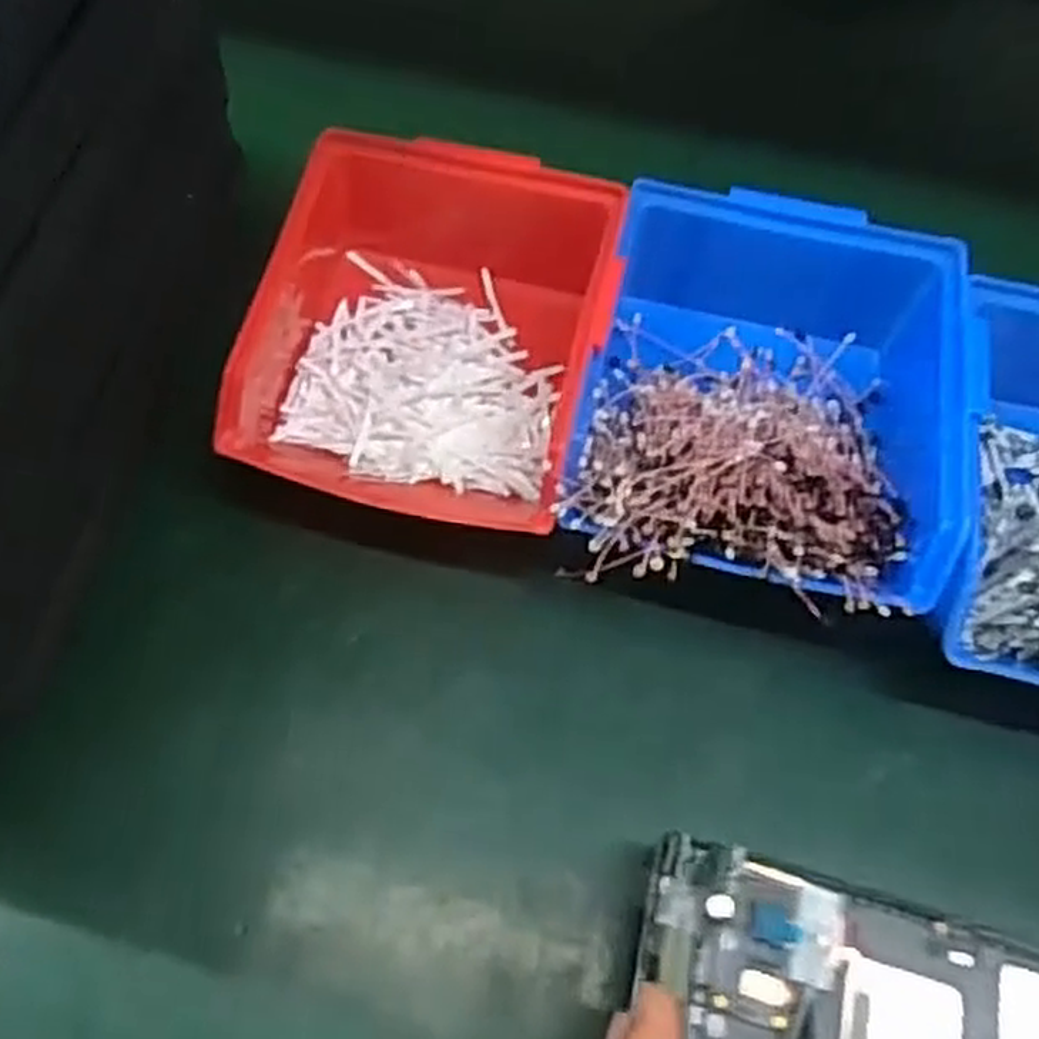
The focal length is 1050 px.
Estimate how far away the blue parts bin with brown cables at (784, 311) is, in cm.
37.7
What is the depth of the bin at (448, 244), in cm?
39.2
